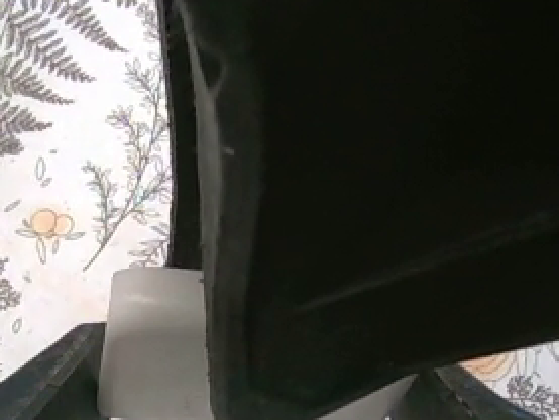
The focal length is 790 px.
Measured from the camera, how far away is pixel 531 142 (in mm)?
72

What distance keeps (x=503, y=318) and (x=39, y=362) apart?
0.07 meters

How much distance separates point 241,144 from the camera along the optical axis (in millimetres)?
68

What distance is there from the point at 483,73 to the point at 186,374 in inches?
2.83

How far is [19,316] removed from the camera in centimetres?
29.1

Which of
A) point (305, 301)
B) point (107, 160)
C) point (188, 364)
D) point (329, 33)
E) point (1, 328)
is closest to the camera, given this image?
point (329, 33)

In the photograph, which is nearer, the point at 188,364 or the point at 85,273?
the point at 188,364

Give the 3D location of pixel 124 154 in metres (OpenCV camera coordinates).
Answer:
(-0.061, -0.022, 0.312)

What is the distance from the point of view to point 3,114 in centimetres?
31.5

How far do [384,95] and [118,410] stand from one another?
0.270 feet

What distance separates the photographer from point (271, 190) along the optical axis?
75 millimetres

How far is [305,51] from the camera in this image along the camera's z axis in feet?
0.21

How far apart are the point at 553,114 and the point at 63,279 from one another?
252mm

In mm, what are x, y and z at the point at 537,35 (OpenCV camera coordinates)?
(21, -14, 65)

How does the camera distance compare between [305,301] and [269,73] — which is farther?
[305,301]

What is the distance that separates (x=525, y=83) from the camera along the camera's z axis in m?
0.07

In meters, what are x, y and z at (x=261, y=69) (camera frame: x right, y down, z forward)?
(-0.001, -0.011, 0.063)

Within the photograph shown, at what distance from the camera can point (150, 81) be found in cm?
32.2

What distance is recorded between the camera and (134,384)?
123 mm

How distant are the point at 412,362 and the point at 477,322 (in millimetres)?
12

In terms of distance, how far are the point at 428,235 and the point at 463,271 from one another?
11 mm

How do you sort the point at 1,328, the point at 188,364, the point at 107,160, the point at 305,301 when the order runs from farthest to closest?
the point at 107,160 > the point at 1,328 > the point at 188,364 > the point at 305,301

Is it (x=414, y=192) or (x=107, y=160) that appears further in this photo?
(x=107, y=160)
